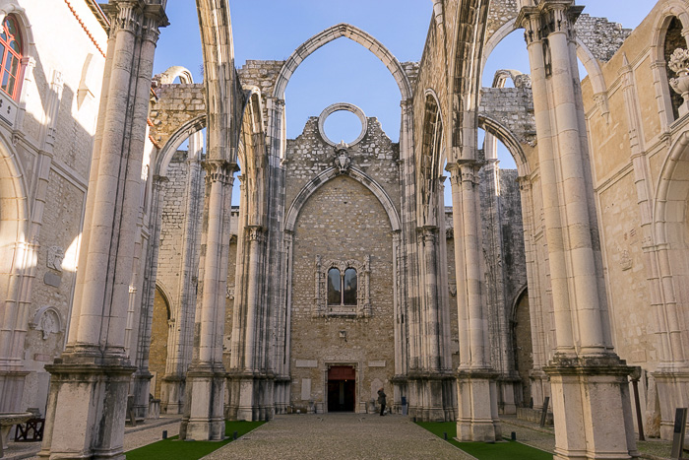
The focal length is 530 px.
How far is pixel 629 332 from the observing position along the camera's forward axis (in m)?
12.3

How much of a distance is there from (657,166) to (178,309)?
16736 millimetres

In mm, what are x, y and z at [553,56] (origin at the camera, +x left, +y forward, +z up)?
(-2675, 6805, 2215)

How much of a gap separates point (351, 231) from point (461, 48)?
11.8m

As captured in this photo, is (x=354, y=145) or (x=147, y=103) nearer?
(x=147, y=103)

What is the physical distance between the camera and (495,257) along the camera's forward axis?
833 inches

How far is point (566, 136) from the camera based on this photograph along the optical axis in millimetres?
6480

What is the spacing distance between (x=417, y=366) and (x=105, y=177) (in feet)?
39.9

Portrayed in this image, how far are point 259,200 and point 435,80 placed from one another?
7073mm

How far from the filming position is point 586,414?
5535mm

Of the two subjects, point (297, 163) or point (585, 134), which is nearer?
point (585, 134)

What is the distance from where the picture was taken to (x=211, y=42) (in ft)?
40.2

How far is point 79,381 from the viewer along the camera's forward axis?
5.94 metres

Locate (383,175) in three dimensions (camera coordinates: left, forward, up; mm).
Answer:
(-1668, 22828, 2322)

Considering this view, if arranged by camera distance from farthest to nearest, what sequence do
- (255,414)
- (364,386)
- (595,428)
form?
(364,386), (255,414), (595,428)

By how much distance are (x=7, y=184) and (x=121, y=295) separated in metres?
5.68

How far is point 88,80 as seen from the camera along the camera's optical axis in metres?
13.4

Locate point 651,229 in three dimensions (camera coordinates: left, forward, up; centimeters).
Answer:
(-632, 1097, 2)

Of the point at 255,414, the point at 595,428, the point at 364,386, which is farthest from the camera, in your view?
the point at 364,386

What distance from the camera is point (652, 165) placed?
1118 centimetres

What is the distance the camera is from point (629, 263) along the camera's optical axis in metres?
12.2

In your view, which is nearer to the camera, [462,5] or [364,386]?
[462,5]

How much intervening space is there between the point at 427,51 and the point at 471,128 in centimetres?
517
